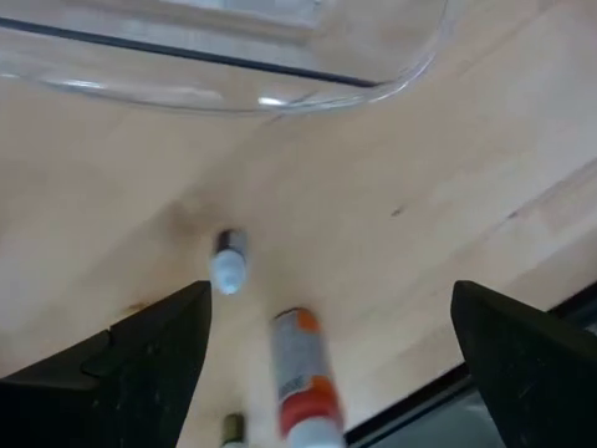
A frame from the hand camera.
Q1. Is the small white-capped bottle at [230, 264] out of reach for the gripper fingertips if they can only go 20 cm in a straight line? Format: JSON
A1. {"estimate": false}

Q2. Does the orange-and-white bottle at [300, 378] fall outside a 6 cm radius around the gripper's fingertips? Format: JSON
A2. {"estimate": true}

